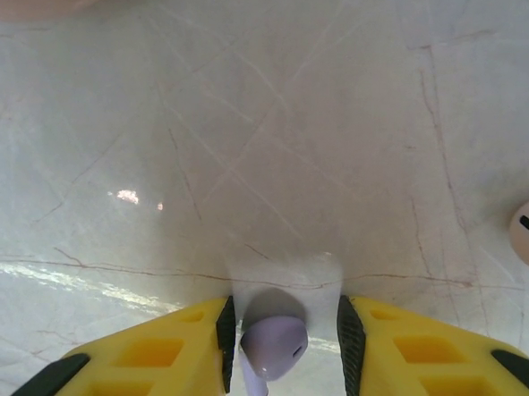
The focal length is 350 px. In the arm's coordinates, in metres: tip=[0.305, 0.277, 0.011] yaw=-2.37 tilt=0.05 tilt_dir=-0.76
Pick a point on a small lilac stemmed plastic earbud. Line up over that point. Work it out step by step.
Small lilac stemmed plastic earbud: pixel (273, 344)
Where the gripper would land: (287, 315)
Gap right in the image ≈ -0.004 m
Gap up in the image ≈ -0.001 m
Image right, in the arm's axes = (cos(yaw), sin(yaw)) = (cos(-2.37), sin(-2.37)) = (-0.717, -0.697)
Image up, in the arm's axes = (-sin(yaw), cos(yaw)) = (0.697, -0.717)
Move = gap right × image right + gap up × image up = -0.004 × (-0.717, -0.697) + (-0.001) × (0.697, -0.717) = (0.002, 0.004) m
Goal = tip + move = (0.305, 0.277) + (0.002, 0.004) = (0.307, 0.281) m
Distance to move = √(0.002² + 0.004²) = 0.004 m
Lined up to begin with (within 0.02 m)? 0.004 < 0.02, so yes
